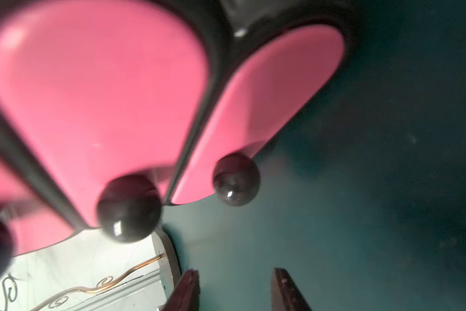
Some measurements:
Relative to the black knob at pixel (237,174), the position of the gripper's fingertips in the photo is lower.
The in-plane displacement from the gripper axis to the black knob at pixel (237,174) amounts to 4 mm right and 26 mm up.
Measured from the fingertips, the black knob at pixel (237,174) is 50 mm away.
